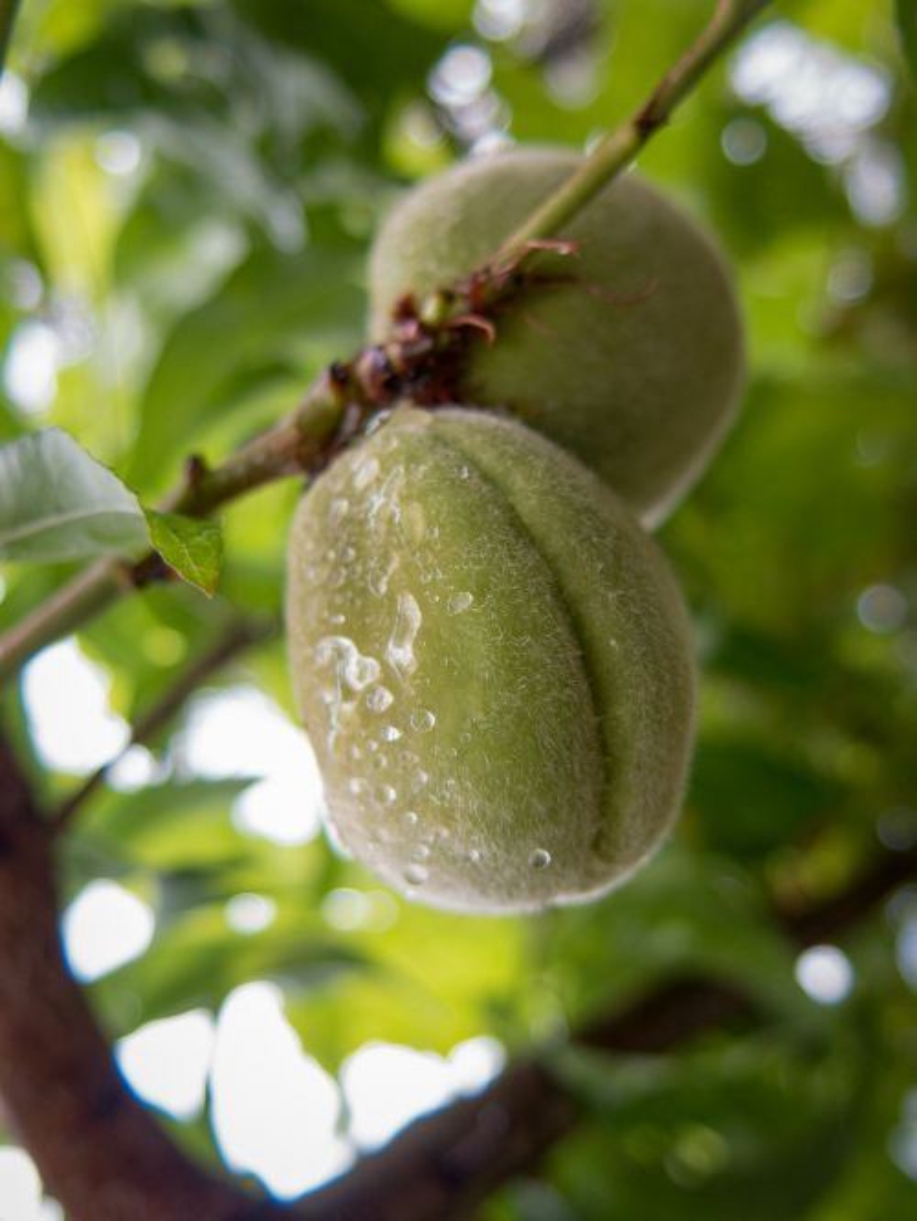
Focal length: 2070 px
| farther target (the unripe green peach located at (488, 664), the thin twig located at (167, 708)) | thin twig |
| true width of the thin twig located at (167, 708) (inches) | 0.1 |
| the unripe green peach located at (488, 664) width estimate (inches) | 1.3 |
